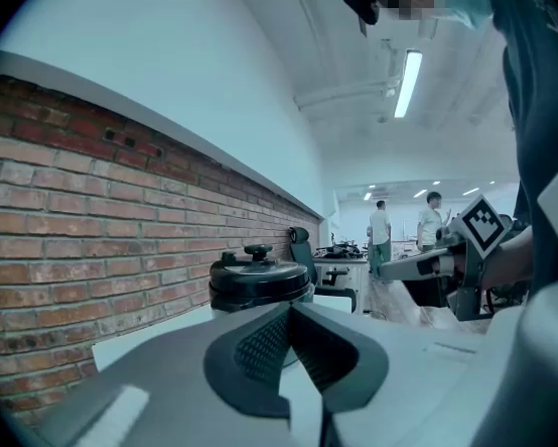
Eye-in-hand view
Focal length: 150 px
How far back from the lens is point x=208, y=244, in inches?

26.8in

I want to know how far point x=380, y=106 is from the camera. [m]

1.798m

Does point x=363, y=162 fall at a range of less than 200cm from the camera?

No

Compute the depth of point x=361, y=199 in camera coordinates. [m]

4.535m

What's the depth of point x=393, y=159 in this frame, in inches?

99.9in

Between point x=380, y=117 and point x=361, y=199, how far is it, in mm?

2943mm

